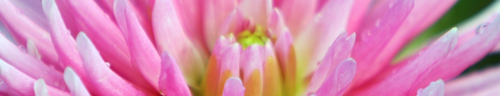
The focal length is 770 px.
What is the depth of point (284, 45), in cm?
14.2
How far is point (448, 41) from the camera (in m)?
0.123
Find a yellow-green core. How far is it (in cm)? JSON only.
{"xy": [252, 37], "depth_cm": 15.1}
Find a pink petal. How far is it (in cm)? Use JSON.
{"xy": [332, 60], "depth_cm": 12.7}
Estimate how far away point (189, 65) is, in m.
0.146
